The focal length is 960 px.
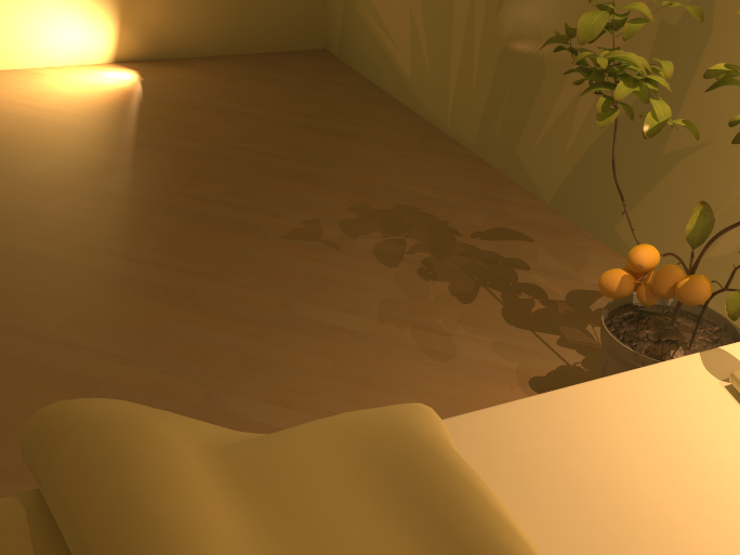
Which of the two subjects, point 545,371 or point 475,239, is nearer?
point 545,371

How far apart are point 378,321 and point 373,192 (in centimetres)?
72

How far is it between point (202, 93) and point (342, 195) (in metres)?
0.95

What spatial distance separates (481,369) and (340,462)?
0.98m

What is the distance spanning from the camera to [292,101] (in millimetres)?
3477

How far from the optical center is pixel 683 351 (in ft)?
5.70

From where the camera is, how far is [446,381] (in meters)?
2.01

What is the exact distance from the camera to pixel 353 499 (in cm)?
107

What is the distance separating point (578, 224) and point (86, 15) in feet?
6.63

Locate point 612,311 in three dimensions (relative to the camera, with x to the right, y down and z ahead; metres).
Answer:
(0.47, 0.07, 1.85)

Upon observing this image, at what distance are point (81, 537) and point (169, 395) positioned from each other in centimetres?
99

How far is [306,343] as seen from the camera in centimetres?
210

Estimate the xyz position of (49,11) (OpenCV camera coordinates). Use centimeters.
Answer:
(-116, -96, 352)

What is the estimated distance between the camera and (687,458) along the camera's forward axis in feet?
4.04

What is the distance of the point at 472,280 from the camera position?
2.40m

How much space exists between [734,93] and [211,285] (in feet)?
4.19

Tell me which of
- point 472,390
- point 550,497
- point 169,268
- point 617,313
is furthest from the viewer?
point 169,268

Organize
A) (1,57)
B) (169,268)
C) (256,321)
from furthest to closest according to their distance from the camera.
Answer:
(1,57)
(169,268)
(256,321)

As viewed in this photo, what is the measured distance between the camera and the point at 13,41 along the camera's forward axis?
3511 millimetres

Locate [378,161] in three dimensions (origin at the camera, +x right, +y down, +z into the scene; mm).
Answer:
(26, -365, 3039)

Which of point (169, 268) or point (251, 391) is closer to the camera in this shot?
point (251, 391)

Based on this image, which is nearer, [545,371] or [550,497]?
[550,497]

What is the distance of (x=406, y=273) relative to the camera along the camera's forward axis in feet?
7.92
